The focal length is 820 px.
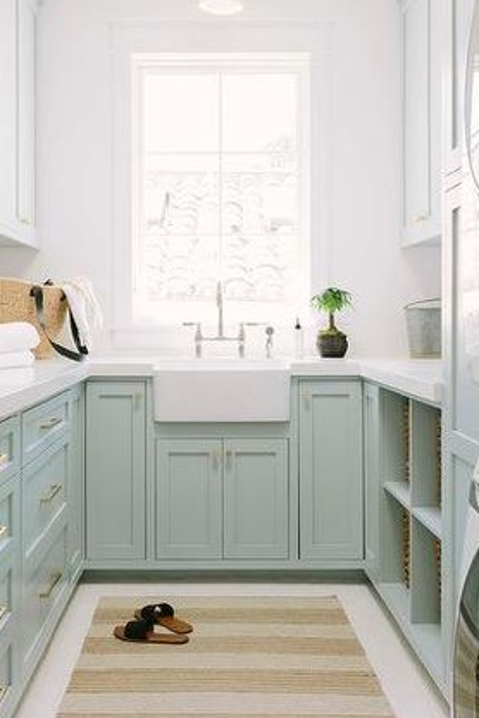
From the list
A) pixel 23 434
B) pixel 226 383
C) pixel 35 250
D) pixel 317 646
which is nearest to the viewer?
pixel 23 434

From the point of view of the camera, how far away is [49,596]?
248 centimetres

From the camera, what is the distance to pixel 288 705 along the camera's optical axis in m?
2.24

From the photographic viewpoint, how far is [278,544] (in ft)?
10.6

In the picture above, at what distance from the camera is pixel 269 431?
3219 millimetres

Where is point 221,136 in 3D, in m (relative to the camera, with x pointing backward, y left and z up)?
(-3.82, 0.09, 1.04)

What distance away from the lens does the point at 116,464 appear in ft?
10.4

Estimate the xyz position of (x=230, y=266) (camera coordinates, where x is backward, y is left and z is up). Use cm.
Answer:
(-381, 5, 43)

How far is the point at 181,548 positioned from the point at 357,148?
6.36 ft

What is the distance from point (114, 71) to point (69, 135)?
14.0 inches

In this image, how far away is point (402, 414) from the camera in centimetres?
302

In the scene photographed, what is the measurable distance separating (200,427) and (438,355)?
106 cm

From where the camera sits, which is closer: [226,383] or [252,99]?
[226,383]

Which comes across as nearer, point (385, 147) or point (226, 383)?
point (226, 383)

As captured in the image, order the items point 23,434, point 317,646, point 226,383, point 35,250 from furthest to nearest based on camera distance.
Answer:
point 35,250
point 226,383
point 317,646
point 23,434

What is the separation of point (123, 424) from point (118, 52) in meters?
1.73

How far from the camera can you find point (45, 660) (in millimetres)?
2490

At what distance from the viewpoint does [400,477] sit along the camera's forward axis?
304 centimetres

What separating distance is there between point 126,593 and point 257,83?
234 cm

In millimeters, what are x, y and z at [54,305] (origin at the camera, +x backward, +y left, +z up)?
(-3252, 742, 214)

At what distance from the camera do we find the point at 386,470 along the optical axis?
305cm

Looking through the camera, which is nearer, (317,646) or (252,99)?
(317,646)

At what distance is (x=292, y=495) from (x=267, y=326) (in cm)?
80
